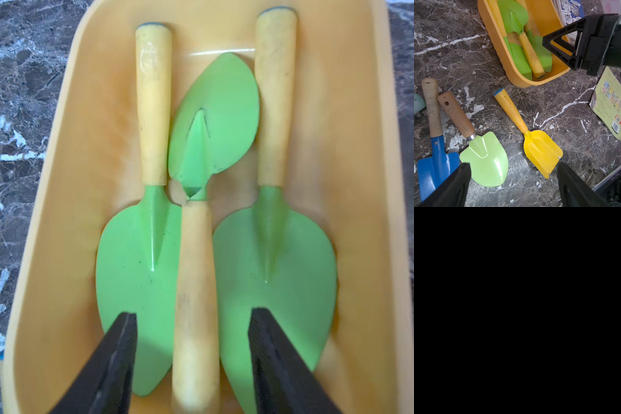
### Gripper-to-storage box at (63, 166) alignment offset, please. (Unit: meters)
In the plane normal to the approach direction, the tool must move to align with the storage box at (63, 166) by 0.071 m to the left and 0.024 m up.

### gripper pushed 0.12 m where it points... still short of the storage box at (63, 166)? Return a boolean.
False

